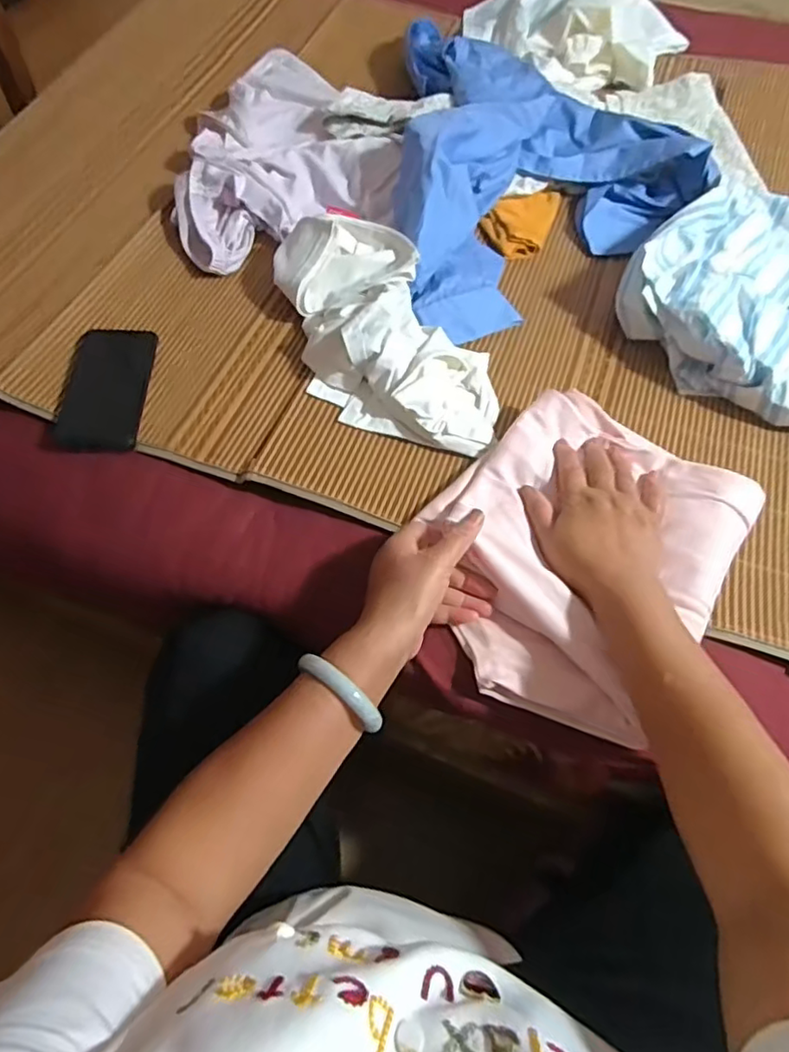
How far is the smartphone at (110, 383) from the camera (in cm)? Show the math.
Edges: (117, 329), (89, 452)
True size across the view ≈ 13.1 cm
Size in pixels = √((117 − 89)² + (452 − 329)²) = 126 px
Focal length ≈ 600 px
Depth = focal length × true size / size in pixels = 600 × 13.1 / 126 = 62.4 cm
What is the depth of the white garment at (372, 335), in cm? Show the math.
Edges: (307, 217), (469, 457)
True size across the view ≈ 30.4 cm
Size in pixels = √((469 − 307)² + (457 − 217)²) = 290 px
Depth = focal length × true size / size in pixels = 600 × 30.4 / 290 = 62.9 cm
